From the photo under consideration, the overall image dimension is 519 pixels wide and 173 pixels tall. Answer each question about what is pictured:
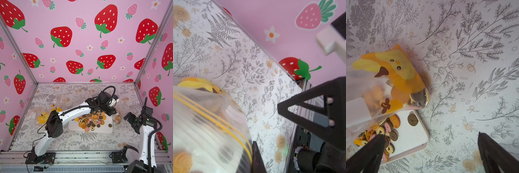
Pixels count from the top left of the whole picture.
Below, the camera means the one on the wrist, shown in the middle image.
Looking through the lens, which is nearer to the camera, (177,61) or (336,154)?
(177,61)

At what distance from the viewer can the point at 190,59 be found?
22.8 cm

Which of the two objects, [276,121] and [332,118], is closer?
[332,118]

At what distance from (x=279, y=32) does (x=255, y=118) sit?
298mm

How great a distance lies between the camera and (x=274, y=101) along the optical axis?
1.098 feet

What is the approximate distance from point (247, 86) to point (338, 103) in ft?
0.737

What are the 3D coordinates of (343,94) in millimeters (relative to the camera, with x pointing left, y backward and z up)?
(-80, -100, -8)

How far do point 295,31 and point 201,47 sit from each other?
305mm

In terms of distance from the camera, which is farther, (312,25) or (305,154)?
(312,25)

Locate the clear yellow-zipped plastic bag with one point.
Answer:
(184, 104)

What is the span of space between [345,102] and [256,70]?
0.260 meters

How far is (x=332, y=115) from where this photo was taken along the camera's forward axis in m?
0.104

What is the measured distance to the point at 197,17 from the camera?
10.63 inches

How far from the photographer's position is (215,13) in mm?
308

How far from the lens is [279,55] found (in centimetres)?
44.0

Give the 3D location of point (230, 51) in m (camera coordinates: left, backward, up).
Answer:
(0.092, -0.296, 0.099)

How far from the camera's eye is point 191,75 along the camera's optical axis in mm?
218

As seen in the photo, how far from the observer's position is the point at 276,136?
300mm
